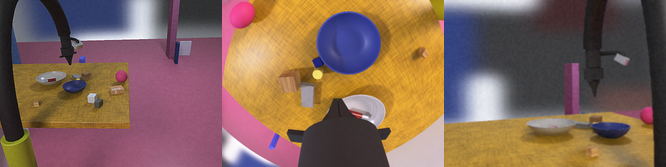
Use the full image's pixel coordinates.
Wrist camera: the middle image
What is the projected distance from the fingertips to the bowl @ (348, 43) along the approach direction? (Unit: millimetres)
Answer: 117 mm
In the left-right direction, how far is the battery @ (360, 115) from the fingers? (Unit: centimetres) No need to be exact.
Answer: Right by 7 cm
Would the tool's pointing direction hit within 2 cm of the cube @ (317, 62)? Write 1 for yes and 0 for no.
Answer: 0
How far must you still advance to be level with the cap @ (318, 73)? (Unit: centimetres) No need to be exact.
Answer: 10 cm
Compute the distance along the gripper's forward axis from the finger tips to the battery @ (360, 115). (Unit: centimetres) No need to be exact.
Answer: 10 cm
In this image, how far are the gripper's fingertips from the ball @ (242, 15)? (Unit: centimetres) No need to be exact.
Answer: 25 cm
